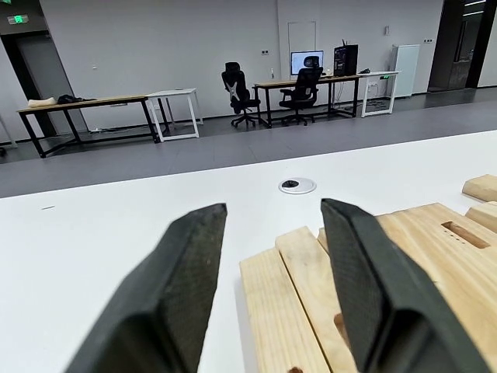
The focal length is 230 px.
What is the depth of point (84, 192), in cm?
40.5
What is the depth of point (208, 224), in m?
0.08
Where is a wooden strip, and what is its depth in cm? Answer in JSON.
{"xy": [287, 345], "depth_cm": 13.7}
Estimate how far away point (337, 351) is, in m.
0.13
